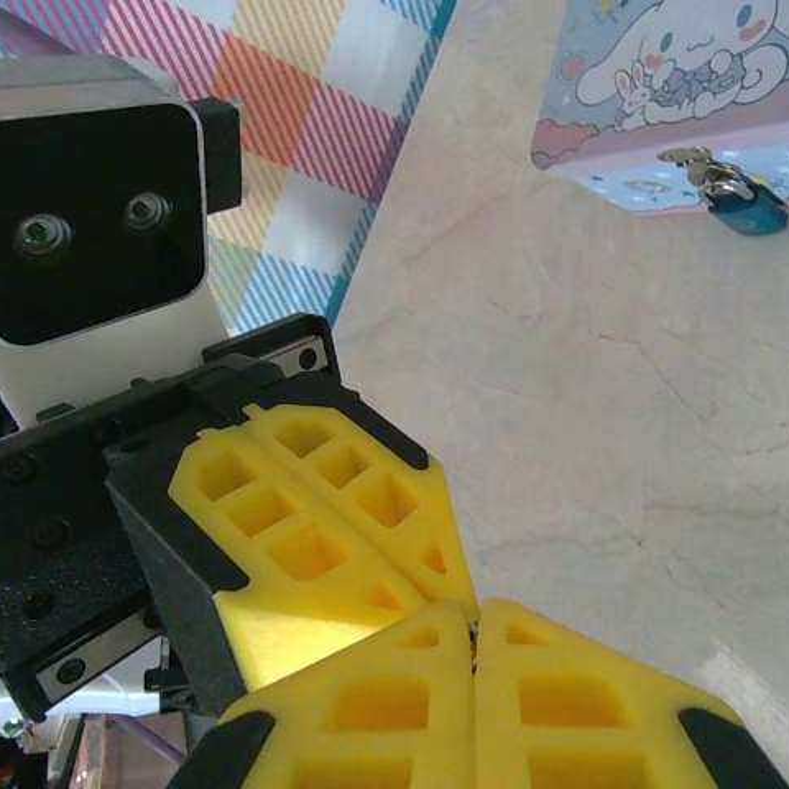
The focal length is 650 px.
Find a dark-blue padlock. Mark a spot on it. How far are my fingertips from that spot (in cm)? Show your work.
Where the fingertips would meet: at (472, 640), depth ≈ 9.3 cm
Dark-blue padlock: at (745, 206), depth ≈ 27.3 cm
Forward = object depth - fingertip depth = 27.3 - 9.3 = 18.0 cm
Right of the fingertips ≈ 11.9 cm
Down from the fingertips ≈ -11.6 cm
Total distance = √(forward² + right² + down²) = √(18.0² + 11.9² + (-11.6)²) = 24.5 cm
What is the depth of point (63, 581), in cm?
13.1
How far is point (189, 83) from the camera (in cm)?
56.1
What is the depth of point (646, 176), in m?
0.292
